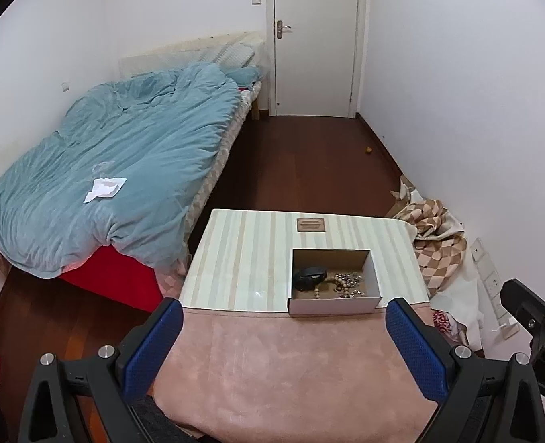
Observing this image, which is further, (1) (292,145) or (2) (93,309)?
(1) (292,145)

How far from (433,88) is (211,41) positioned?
75.77 inches

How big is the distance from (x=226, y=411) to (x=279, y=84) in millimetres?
2561

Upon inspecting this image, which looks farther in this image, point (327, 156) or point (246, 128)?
point (246, 128)

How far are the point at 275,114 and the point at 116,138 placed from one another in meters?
1.863

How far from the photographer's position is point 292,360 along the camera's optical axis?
0.408 m

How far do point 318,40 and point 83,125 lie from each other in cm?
212.4

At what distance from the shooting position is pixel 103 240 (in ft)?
1.695

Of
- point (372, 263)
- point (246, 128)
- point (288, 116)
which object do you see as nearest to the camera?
point (372, 263)

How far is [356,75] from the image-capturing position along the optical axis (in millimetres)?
2091

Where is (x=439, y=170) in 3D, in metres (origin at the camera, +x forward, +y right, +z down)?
(1.057, 0.870, -0.272)

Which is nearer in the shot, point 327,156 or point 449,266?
point 449,266

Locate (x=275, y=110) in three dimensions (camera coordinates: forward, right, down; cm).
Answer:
(243.8, 2.6, -117.9)

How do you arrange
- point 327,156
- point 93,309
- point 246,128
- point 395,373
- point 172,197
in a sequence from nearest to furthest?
point 395,373 < point 172,197 < point 93,309 < point 327,156 < point 246,128

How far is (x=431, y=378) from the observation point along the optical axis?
58 mm

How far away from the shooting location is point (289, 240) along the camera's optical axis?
0.627m

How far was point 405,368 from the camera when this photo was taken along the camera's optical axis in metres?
0.369

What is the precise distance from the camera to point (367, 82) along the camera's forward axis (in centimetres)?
198.8

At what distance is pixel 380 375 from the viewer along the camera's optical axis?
367mm

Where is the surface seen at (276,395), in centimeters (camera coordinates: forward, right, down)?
(35.8, 0.4, 30.8)

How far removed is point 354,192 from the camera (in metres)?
1.488

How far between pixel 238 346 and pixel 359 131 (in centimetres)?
227.1

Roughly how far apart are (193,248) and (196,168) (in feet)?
0.888
